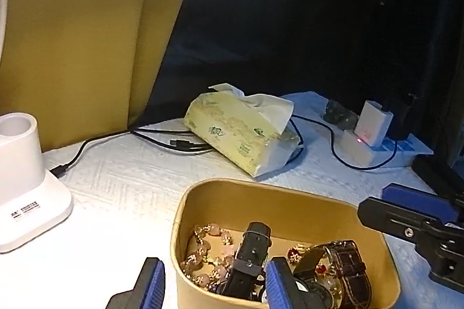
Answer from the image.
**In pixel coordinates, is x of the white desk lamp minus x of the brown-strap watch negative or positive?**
Negative

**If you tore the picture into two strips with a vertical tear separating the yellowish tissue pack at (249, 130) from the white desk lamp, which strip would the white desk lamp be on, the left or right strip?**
Left

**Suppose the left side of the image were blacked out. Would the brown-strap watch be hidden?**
No

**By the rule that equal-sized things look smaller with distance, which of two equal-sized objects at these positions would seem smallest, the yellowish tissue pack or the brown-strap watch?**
The yellowish tissue pack

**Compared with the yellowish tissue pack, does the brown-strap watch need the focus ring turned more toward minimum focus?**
Yes

